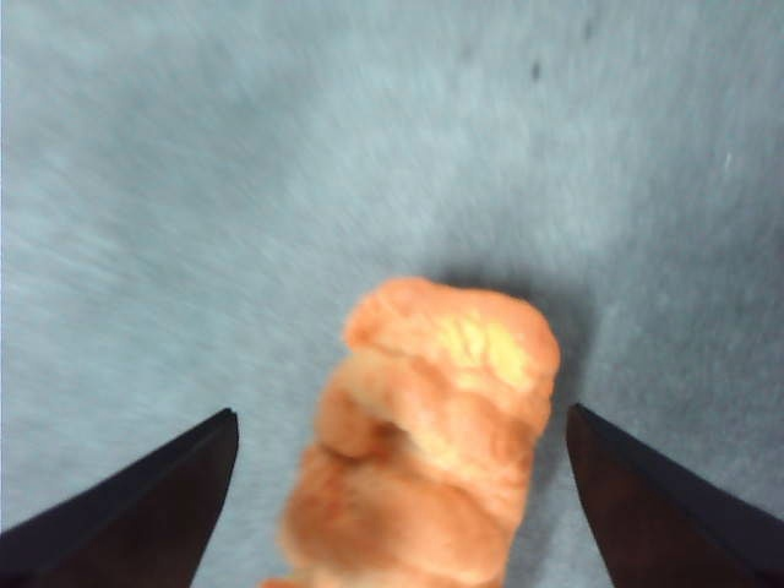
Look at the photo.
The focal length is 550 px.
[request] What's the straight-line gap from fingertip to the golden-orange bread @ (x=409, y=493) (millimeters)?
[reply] 14 mm
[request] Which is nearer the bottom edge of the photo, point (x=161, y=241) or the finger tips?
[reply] the finger tips
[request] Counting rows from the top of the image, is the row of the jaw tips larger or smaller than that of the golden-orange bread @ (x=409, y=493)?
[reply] smaller
